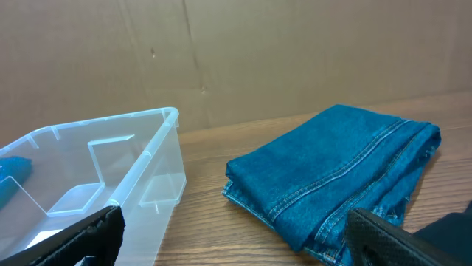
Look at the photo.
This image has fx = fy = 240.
- Relative to the jeans located at [343, 165], is the camera's pointing error a rightward one? Format: JSON
- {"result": "no"}
- Turn this picture through a half turn: is the jeans located at [343, 165] then on the right or left of it? Format: JSON
- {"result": "left"}
